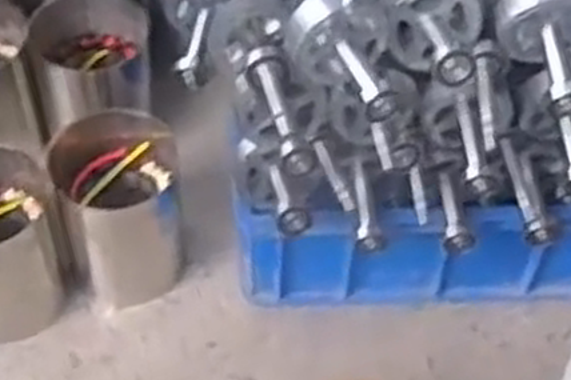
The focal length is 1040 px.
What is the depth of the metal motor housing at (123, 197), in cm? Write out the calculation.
Opposite edges: (98, 112), (153, 299)
True size: about 19.0 cm
Size in the image = sqrt((153 - 98)^2 + (299 - 112)^2) = 195 px
Depth = focal length * true size / size in the image = 1040 * 19.0 / 195 = 101.3 cm
